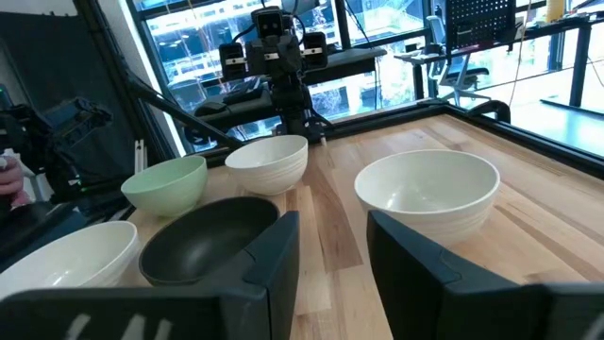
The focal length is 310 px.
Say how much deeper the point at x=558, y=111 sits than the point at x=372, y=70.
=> around 1695 millimeters
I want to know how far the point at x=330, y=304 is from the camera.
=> around 304 millimeters
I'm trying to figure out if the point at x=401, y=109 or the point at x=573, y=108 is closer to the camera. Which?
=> the point at x=401, y=109
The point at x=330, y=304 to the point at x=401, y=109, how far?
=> around 629 millimeters
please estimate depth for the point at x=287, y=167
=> around 502 millimeters
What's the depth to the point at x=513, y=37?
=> around 2193 millimeters
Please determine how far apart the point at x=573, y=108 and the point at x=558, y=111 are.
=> around 109 millimeters
